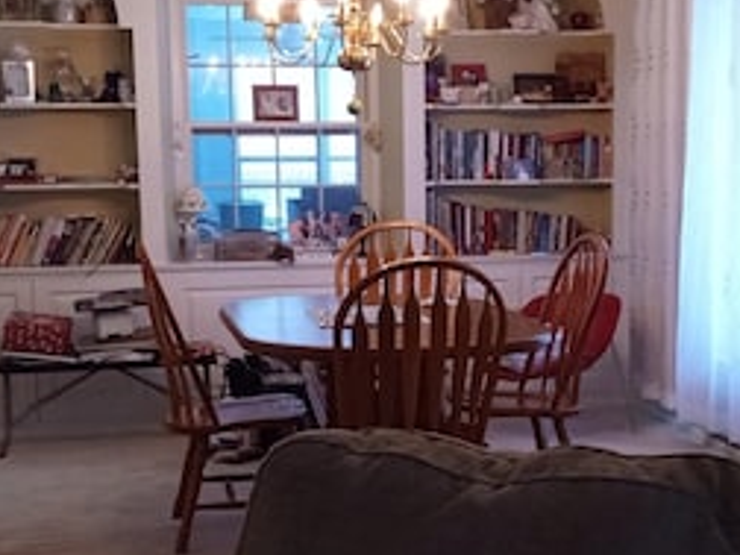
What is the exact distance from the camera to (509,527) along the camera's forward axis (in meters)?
2.10

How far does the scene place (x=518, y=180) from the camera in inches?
275

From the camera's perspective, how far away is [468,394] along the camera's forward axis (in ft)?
14.0

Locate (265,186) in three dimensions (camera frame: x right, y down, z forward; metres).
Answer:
(-0.48, -0.42, 7.05)

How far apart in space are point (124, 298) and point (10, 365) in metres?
0.55

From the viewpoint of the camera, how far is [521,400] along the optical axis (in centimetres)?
504

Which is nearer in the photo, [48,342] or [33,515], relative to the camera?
[33,515]

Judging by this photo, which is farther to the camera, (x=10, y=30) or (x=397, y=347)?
(x=10, y=30)

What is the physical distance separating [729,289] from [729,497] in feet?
12.3

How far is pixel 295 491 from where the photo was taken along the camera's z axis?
7.40 ft

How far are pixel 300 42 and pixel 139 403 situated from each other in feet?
5.89

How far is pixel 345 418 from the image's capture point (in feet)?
13.6

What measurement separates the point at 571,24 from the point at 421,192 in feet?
3.52

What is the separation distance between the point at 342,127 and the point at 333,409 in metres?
3.05

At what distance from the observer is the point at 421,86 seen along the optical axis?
677 cm

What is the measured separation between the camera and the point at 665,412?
21.4ft

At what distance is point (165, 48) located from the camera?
270 inches

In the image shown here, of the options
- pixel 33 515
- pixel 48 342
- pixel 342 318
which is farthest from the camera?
pixel 48 342

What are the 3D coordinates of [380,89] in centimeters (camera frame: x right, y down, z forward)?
(5, -88, 704)

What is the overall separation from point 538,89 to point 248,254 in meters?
1.57

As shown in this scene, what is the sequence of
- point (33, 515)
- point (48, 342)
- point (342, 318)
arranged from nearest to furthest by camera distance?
point (342, 318)
point (33, 515)
point (48, 342)

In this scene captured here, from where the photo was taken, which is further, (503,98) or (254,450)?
(503,98)

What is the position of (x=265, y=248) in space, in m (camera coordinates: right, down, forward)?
(-0.46, -0.13, 6.72)
